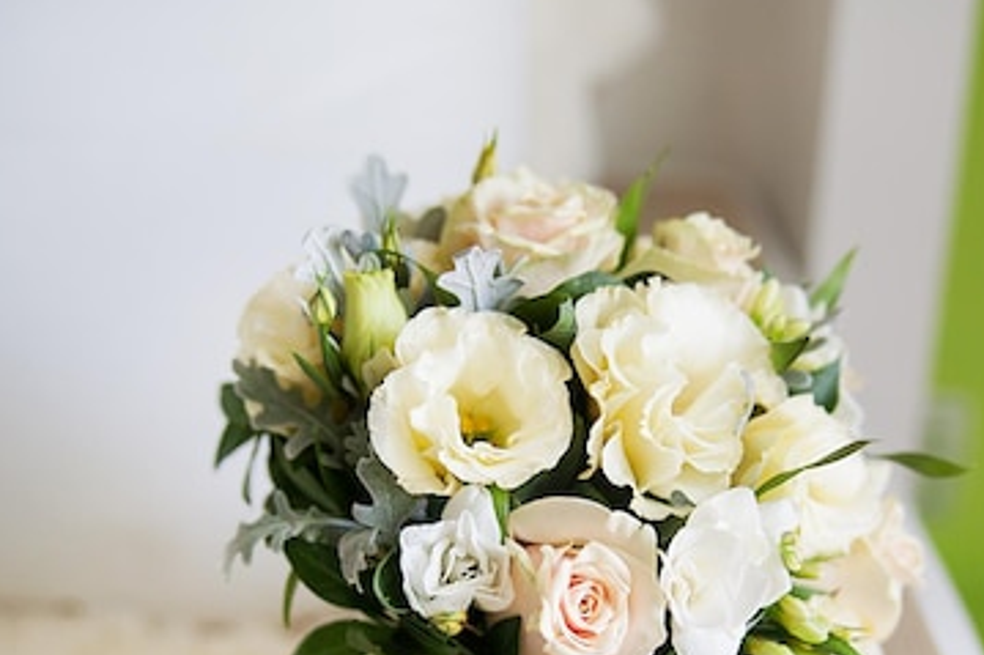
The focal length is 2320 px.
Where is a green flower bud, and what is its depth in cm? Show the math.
Position in the image: (371, 316)
Opposite edges: (363, 379), (376, 269)
Size in the image = √((376 - 363)² + (379 - 269)²) = 111 px
Physical size ≈ 3.4 cm
Distance = focal length · physical size / size in the image = 2320 · 3.4 / 111 = 71.1 cm
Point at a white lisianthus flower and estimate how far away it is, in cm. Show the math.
Position in the image: (670, 390)
Opposite edges: (659, 280), (672, 511)
Size in the image = √((672 - 659)² + (511 - 280)²) = 231 px
Physical size ≈ 6.9 cm
Distance = focal length · physical size / size in the image = 2320 · 6.9 / 231 = 69.3 cm
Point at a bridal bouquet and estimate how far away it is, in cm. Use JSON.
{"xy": [544, 533], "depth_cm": 69.0}
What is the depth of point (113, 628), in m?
1.026
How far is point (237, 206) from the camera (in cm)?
95.9
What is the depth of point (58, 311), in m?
0.960
